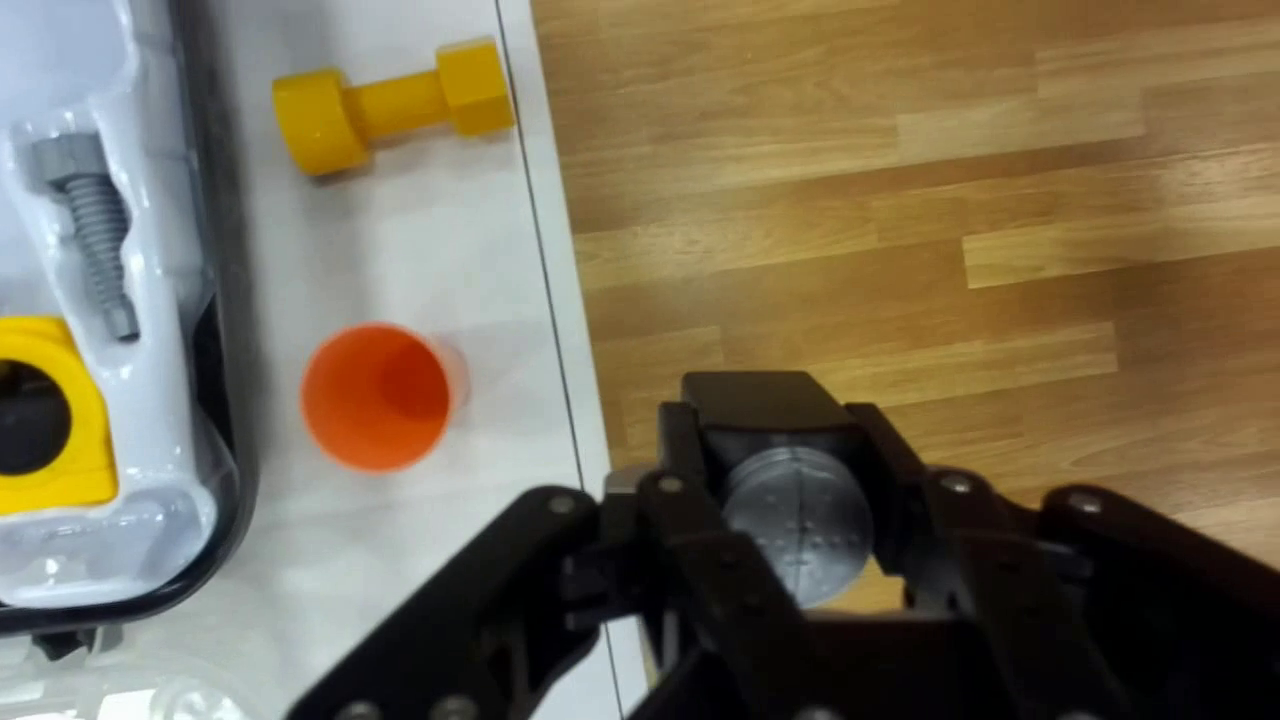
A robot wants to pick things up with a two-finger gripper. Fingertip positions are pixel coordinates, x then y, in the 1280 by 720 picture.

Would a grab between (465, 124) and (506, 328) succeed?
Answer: No

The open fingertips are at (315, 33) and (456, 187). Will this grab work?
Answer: Yes

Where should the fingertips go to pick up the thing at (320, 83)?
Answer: [[392, 58], [422, 173]]

